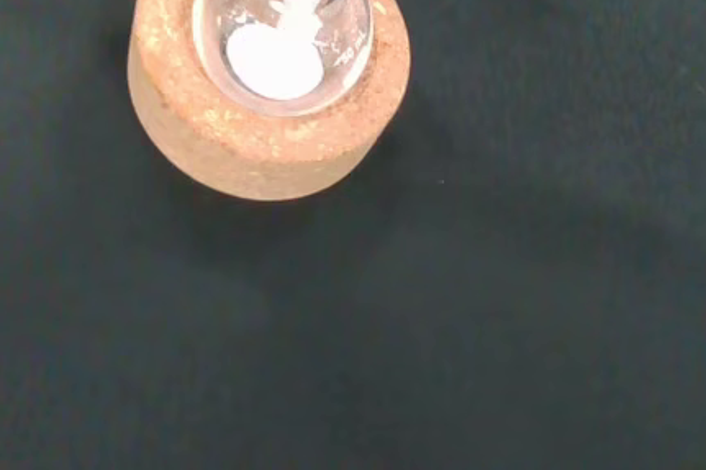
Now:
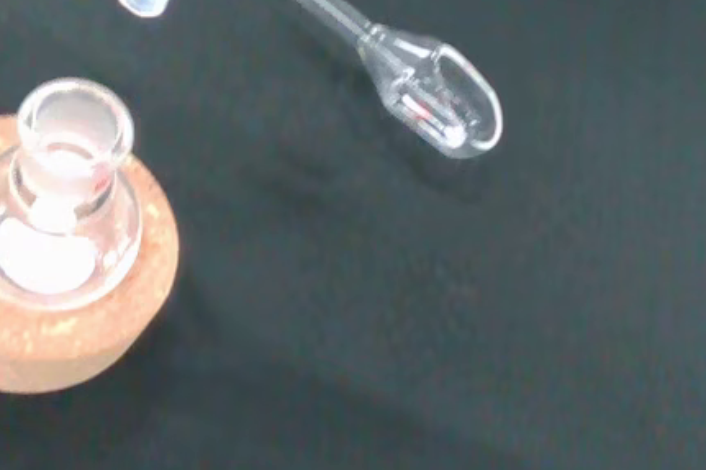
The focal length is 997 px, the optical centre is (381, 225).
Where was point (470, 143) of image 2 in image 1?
out of view
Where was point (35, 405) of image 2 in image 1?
[280, 216]
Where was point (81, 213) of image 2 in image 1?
[319, 3]
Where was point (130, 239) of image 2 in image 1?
[363, 36]
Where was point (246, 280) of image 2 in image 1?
[476, 87]
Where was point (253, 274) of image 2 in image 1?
[482, 80]
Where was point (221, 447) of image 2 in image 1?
[466, 257]
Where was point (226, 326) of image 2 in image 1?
[460, 135]
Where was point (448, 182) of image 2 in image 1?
out of view
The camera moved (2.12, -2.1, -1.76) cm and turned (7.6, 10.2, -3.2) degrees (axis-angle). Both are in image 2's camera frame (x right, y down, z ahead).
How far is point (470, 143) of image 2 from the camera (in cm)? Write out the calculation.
Match in image 1: out of view, so can't triangulate
Depth ≈ 43.4 cm
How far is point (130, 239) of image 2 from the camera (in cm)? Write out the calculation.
Match in image 1: (363, 36)
Lens distortion: small
Without the rotation = (363, 36) rotated by (-7.6, -10.2, 3.2) degrees = (192, 163)
Parallax in y = 163 - 239 = -76 px
Pixels from centre = 163 - 225 = -62 px
Depth = (focal length * move down - pixels from centre * move ahead) / parallax = (997 * (-2.1) - (-62) * (-1.76)) / (-76) = (-2093.7 - 109.12) / (-76) = -2202.82 / (-76) = 29.0 cm
